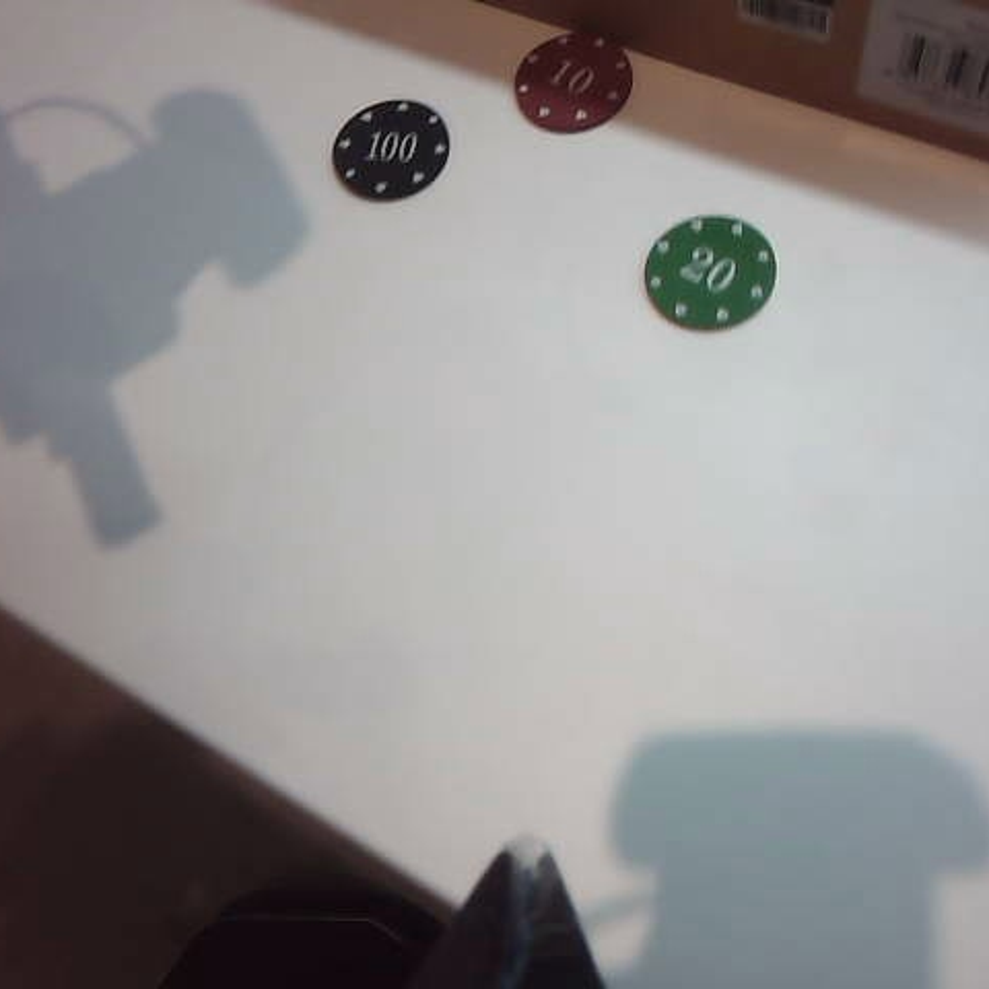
(1) Give me the width of the black chip at (390, 149), please. (in cm) No need to be exact.
Solution: 4 cm or so.
